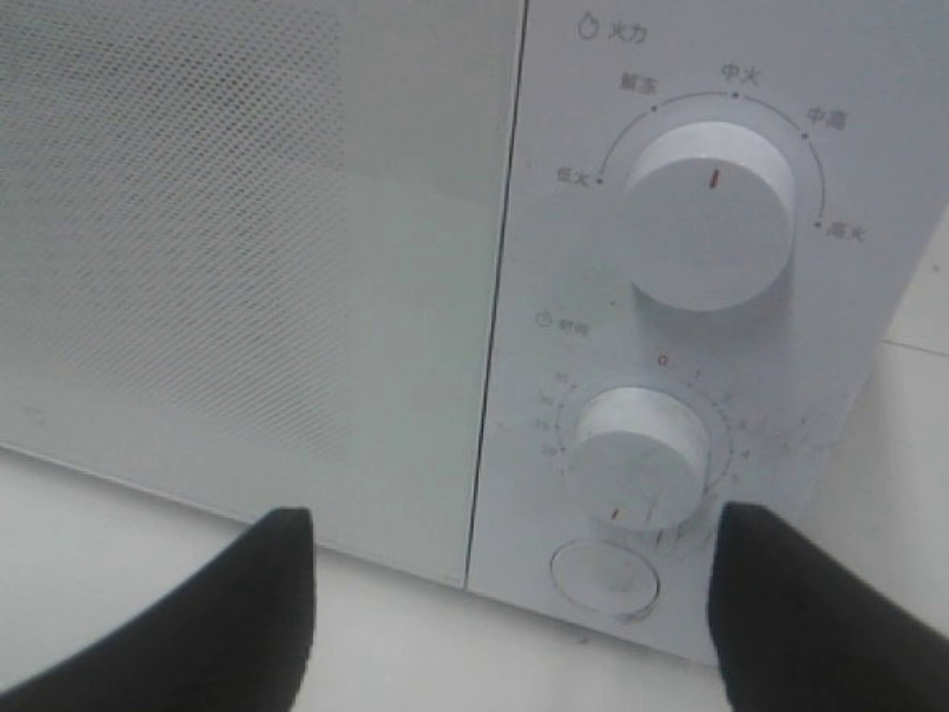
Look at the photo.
the round button located at <598, 574> left-right offset from the gripper axis: Right: 3cm.
end effector advance needed to reach the round button located at <598, 574>: 12cm.
